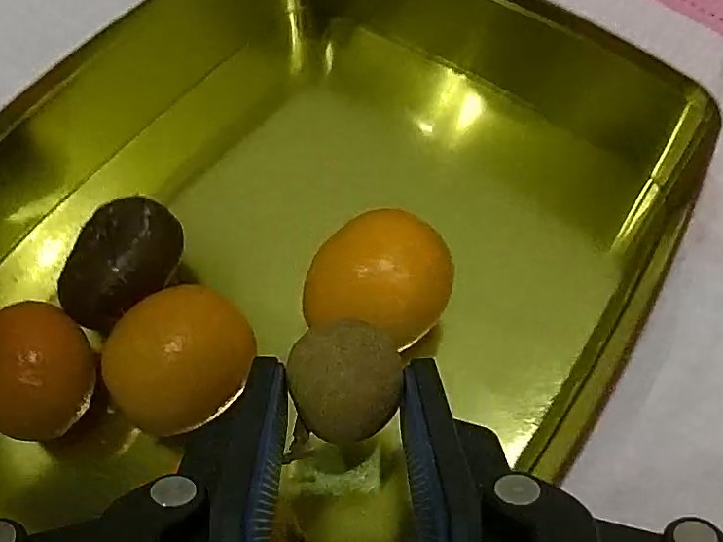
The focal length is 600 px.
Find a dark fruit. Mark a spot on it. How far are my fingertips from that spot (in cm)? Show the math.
Where the fingertips would meet: at (346, 389), depth ≈ 12.9 cm
Dark fruit: at (126, 254), depth ≈ 15.0 cm
Ahead = object depth - fingertip depth = 15.0 - 12.9 = 2.1 cm
Right of the fingertips ≈ -5.8 cm
Down from the fingertips ≈ -2.9 cm
Distance = sqrt(ahead^2 + right^2 + down^2) = sqrt(2.1^2 + (-5.8)^2 + (-2.9)^2) = 6.8 cm
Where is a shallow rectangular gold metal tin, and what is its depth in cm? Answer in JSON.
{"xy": [320, 74], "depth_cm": 22.4}
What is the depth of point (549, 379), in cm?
15.7
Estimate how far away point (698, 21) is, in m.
0.244
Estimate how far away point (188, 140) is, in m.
0.209
